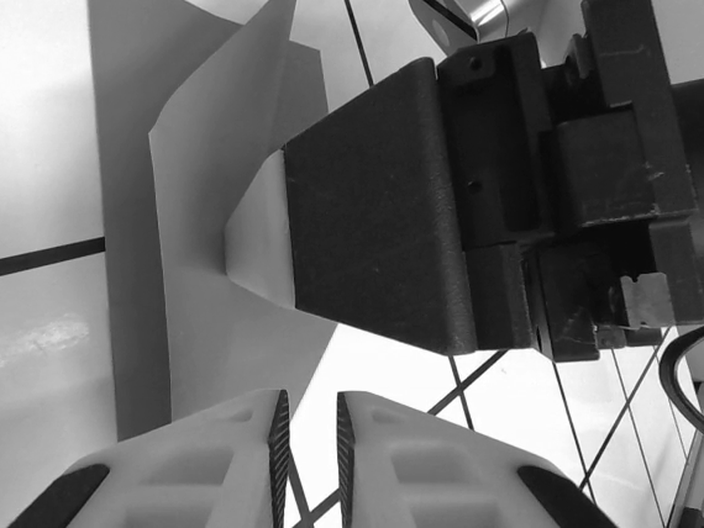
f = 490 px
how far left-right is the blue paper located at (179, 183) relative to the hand Around 3.9 centimetres left.
